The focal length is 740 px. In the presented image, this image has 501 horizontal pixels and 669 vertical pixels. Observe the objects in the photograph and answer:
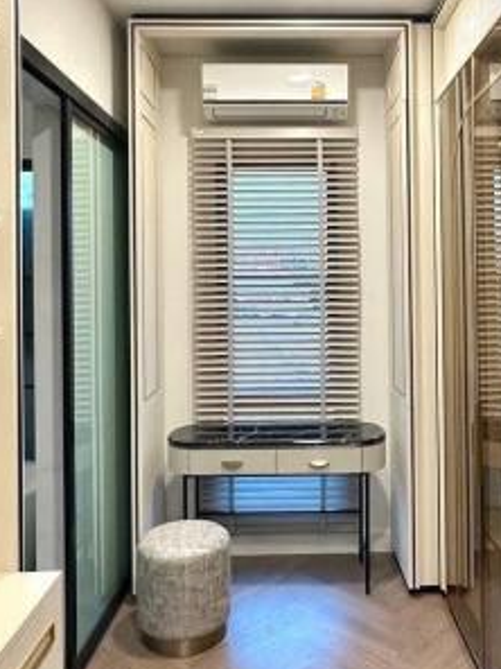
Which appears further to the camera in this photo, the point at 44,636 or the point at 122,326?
the point at 122,326

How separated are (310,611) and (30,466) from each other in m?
1.57

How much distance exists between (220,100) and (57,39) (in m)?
1.20

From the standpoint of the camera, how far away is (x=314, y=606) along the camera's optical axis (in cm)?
347

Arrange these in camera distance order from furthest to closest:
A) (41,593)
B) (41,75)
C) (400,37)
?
1. (400,37)
2. (41,75)
3. (41,593)

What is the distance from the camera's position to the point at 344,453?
3605 millimetres

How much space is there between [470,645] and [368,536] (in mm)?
854

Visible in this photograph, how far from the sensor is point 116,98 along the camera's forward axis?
3.51 metres

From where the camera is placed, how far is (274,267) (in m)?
3.94

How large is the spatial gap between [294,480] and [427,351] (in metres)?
1.14

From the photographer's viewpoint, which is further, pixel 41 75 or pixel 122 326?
pixel 122 326

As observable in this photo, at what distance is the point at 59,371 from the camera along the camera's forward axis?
274 cm

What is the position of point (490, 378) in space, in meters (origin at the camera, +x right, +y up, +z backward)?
(0.84, -0.15, -2.51)

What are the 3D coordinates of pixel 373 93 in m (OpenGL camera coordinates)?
(0.68, 1.31, -3.89)

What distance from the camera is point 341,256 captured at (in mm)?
3943

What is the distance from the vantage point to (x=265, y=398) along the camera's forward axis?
400 cm

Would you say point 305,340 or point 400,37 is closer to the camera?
point 400,37

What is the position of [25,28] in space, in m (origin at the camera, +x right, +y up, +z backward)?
(-0.70, 0.97, -2.33)

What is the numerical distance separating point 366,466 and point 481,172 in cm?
167

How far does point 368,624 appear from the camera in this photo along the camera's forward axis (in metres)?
3.28

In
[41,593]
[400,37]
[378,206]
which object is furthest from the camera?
[378,206]

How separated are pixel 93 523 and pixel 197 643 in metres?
0.64

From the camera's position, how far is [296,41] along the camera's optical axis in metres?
3.68
